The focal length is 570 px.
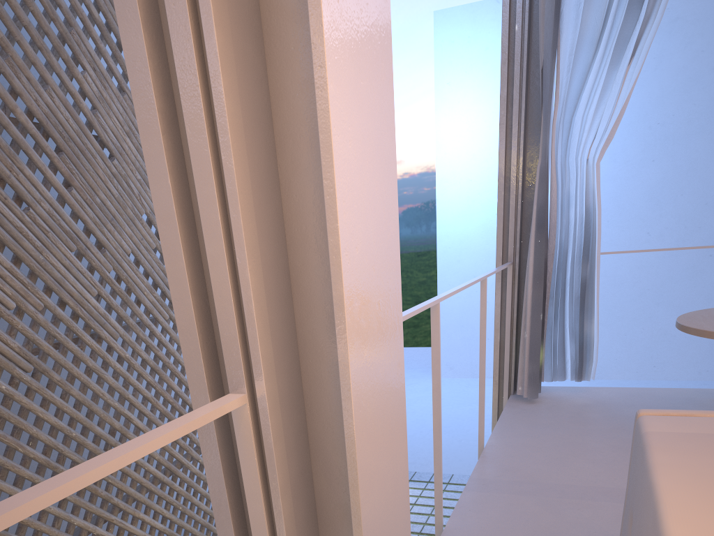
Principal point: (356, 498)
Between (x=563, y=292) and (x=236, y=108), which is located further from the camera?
(x=563, y=292)

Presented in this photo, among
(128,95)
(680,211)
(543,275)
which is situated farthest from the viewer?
(680,211)

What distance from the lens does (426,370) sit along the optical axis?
9224 millimetres

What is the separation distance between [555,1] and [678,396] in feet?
4.19

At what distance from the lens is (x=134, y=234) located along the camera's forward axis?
262 centimetres

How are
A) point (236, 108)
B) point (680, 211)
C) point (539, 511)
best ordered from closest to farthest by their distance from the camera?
point (236, 108)
point (539, 511)
point (680, 211)

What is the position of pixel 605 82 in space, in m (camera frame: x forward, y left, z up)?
(1.78, -0.77, 1.29)

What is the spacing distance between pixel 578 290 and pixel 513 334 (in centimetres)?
26

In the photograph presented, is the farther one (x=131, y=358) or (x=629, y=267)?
(x=629, y=267)

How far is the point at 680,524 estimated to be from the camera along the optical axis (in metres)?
0.50

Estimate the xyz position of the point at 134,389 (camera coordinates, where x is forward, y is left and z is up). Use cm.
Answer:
(277, 108, 53)

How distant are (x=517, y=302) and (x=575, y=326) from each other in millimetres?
228

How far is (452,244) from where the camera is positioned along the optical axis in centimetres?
788

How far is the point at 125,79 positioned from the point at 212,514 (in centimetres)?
215

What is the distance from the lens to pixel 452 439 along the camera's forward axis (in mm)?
6092

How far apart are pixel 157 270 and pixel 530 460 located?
213 centimetres

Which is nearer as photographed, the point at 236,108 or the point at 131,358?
the point at 236,108

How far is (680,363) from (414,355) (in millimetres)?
4441

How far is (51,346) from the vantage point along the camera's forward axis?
88.8 inches

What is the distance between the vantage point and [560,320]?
2.09m

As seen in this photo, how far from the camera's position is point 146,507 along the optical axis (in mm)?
2901

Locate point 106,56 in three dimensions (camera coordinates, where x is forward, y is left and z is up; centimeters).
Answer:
(240, 105, 185)

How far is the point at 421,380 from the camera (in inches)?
340
